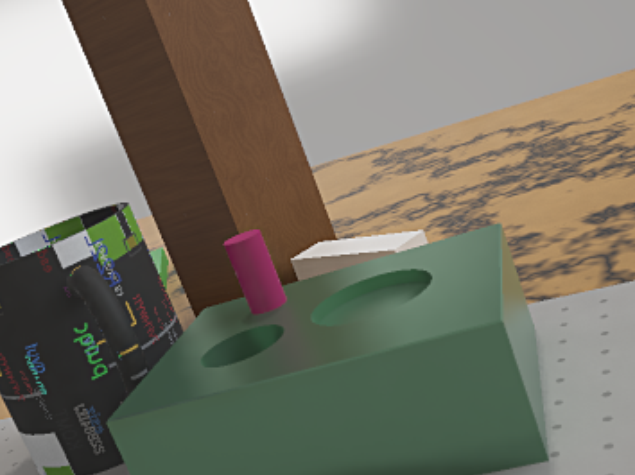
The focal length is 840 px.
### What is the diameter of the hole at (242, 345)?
2.8cm.

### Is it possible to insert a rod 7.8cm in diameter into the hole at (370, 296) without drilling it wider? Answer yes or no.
No.

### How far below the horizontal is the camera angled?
12 degrees.

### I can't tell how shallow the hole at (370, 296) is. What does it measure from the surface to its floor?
0.5cm.

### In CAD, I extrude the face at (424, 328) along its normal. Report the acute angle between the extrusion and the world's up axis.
0 degrees.

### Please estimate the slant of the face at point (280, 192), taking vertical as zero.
0 degrees.

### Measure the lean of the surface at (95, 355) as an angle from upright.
0 degrees.

